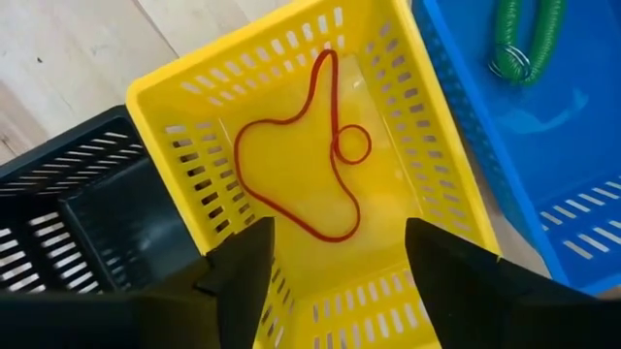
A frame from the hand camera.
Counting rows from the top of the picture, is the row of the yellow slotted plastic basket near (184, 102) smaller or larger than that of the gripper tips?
Smaller
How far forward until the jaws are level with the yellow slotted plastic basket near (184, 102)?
5.1cm
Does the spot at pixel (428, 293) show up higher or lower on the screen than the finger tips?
Lower
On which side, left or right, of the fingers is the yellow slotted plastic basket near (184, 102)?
Left
